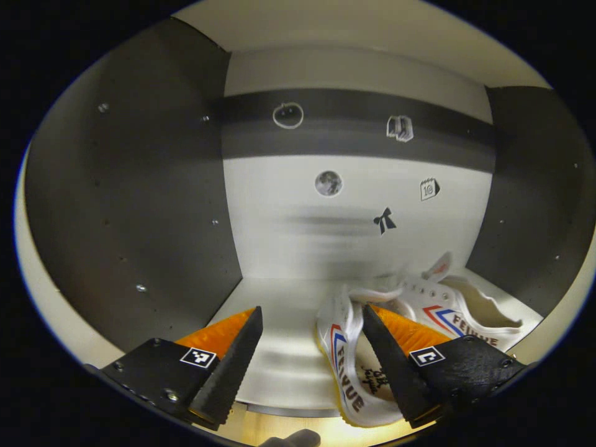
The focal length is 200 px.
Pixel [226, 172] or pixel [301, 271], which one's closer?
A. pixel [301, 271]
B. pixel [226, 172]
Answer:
B.
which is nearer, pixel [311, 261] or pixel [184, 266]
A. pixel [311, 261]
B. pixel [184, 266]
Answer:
B.
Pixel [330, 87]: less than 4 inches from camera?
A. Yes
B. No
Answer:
B.
